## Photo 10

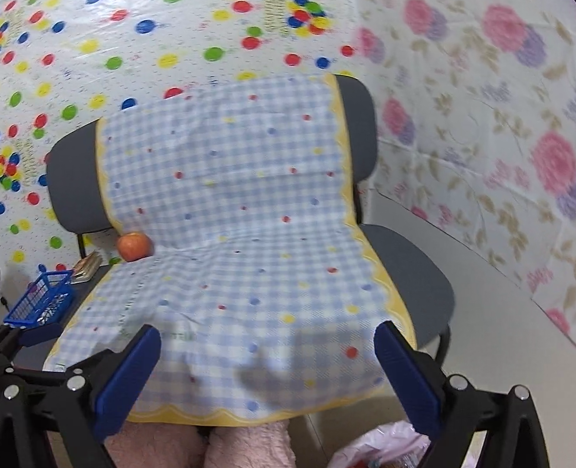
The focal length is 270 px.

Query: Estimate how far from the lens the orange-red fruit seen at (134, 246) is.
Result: 0.536m.
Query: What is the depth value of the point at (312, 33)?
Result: 0.628m.
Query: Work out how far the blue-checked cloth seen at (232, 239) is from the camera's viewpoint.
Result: 0.586m.
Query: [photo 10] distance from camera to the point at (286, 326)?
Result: 0.335m.
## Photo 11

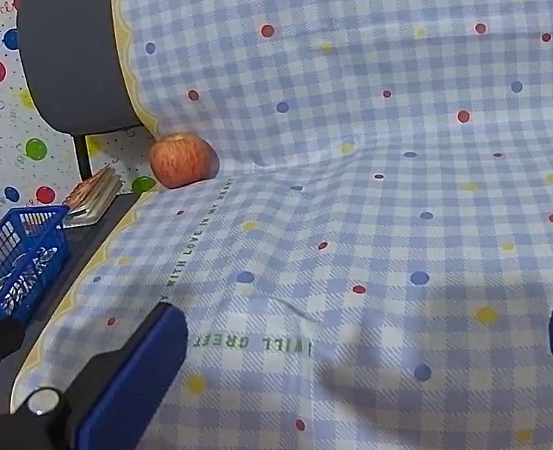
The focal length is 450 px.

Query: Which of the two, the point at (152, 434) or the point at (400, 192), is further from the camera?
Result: The point at (400, 192).
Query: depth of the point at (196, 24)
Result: 0.503m.
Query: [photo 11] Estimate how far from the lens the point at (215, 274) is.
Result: 0.399m.
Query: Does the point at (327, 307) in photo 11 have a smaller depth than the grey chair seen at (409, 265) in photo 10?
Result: Yes.
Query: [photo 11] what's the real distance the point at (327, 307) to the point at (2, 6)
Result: 0.710m.
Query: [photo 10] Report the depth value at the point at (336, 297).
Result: 0.381m.
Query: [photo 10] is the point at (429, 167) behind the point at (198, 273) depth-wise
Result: Yes.
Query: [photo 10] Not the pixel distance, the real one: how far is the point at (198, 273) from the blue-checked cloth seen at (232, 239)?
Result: 0.145m.
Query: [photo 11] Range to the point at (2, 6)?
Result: 0.597m.
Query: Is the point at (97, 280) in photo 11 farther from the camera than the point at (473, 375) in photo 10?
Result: No.
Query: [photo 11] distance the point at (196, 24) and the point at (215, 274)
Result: 0.303m.
